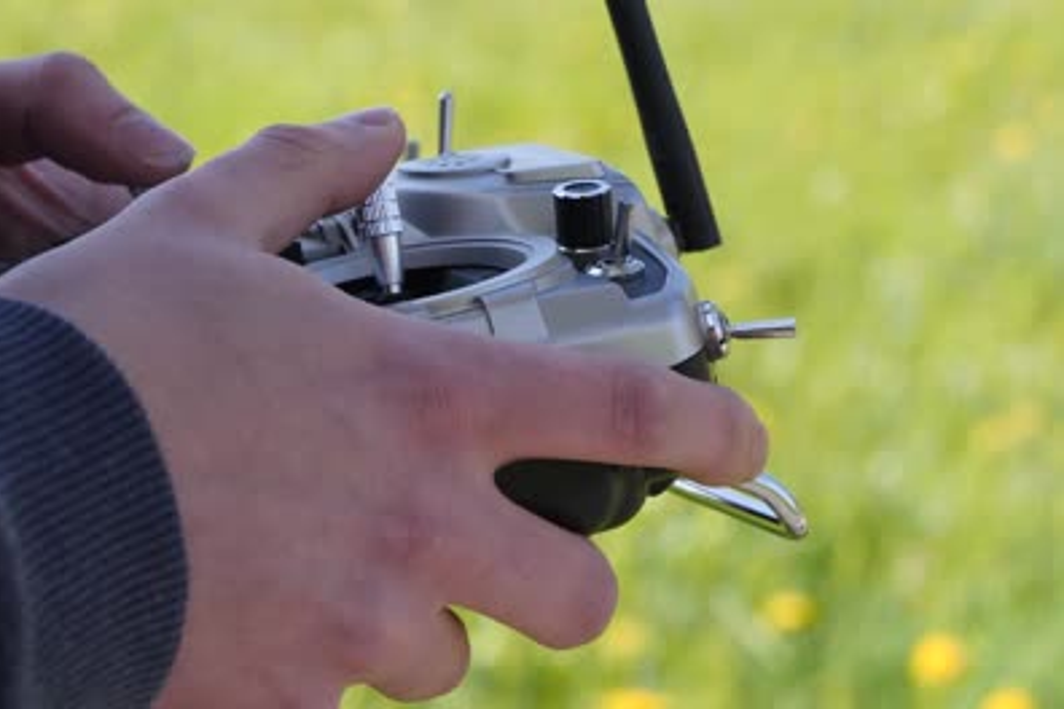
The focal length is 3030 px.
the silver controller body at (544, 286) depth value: 0.685 m
